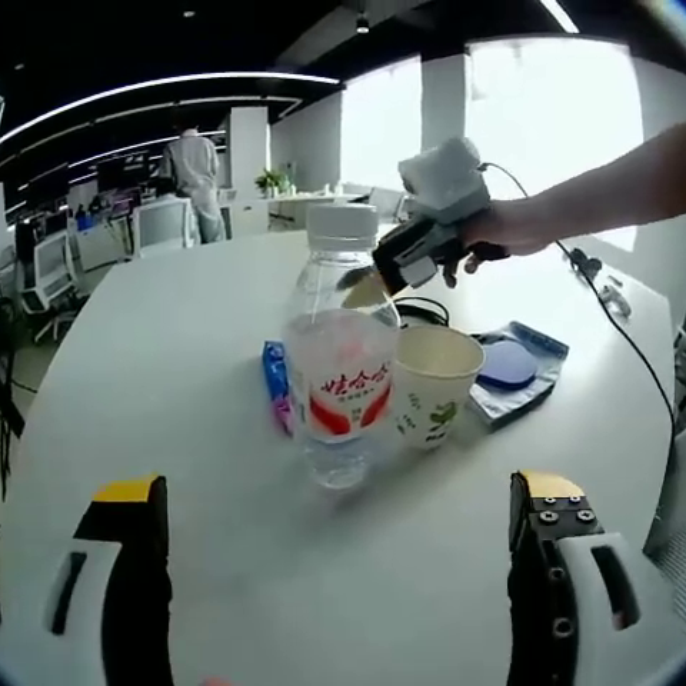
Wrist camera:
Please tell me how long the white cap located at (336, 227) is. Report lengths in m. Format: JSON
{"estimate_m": 0.030}
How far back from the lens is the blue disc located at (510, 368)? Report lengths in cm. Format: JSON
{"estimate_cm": 29.8}
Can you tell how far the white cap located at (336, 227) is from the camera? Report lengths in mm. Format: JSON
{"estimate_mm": 116}
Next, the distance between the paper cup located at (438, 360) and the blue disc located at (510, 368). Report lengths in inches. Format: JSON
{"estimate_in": 5.7}
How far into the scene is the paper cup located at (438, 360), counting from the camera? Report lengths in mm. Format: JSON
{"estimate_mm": 222}
